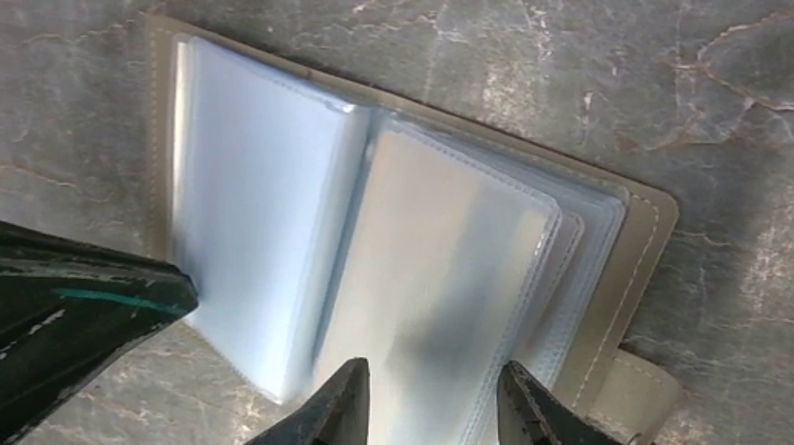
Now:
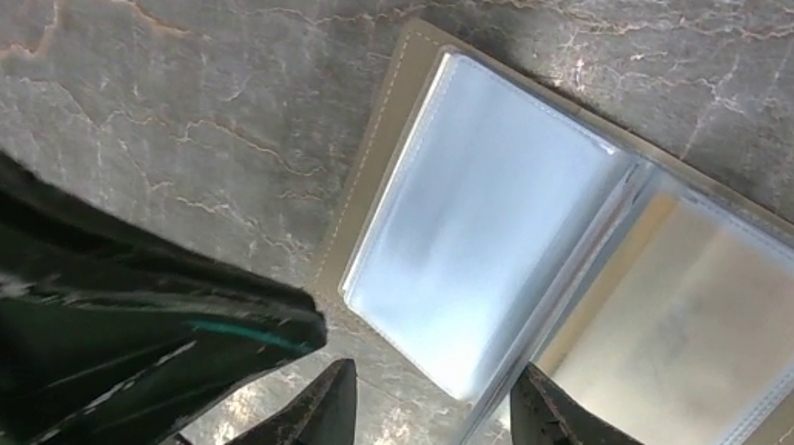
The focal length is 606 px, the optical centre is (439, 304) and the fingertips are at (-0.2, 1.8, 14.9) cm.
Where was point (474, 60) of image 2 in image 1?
[209, 45]
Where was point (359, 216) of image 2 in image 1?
[162, 232]
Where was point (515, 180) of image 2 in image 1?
[273, 161]
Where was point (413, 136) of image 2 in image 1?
[182, 139]
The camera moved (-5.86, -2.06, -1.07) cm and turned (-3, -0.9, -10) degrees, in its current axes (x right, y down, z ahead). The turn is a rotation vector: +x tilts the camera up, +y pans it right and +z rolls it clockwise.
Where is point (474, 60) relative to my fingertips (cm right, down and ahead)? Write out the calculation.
Same point in image 1: (209, 45)
Lens distortion: small
With the camera's turn undone = (209, 45) rotated by (3, 0.9, 10) degrees = (266, -28)
Shift in x = 266 − 474 = -208 px
Pixels from centre = 266 − 439 = -173 px
Depth = (focal length × move right − pixels from centre × move ahead) ÷ shift = (606 × (-5.86) − (-173) × (-1.07)) ÷ (-208) = (-3551.16 − 185.11) ÷ (-208) = -3736.27 ÷ (-208) = 18.0 cm
Right of the camera = (x − centre x) × depth ÷ focal length = (474 − 439) × 18.0 ÷ 606 = 1.0 cm
Down from the camera = (y − centre y) × depth ÷ focal length = (60 − 304) × 18.0 ÷ 606 = -7.2 cm
From the fingertips = (right, down, depth) − fingertips = (1.0, -7.2, 18.0) − (-0.2, 1.8, 14.9) = (1.2, -9.0, 3.1) cm
Between the fingers? no
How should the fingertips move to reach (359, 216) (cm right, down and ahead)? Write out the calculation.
Same point in image 1: (162, 232)
Lens distortion: small
With the camera's turn undone = (162, 232) rotated by (3, 0.9, 10) degrees = (190, 154)
Shift in x = 190 − 359 = -169 px
Pixels from centre = 190 − 439 = -249 px
Depth = (focal length × move right − pixels from centre × move ahead) ÷ shift = (606 × (-5.86) − (-249) × (-1.07)) ÷ (-169) = (-3551.16 − 266.43) ÷ (-169) = -3817.59 ÷ (-169) = 22.6 cm
Right of the camera = (x − centre x) × depth ÷ focal length = (359 − 439) × 22.6 ÷ 606 = -3.0 cm
Down from the camera = (y − centre y) × depth ÷ focal length = (216 − 304) × 22.6 ÷ 606 = -3.3 cm
From the fingertips = (right, down, depth) − fingertips = (-3.0, -3.3, 22.6) − (-0.2, 1.8, 14.9) = (-2.8, -5.1, 7.7) cm
Between the fingers? no
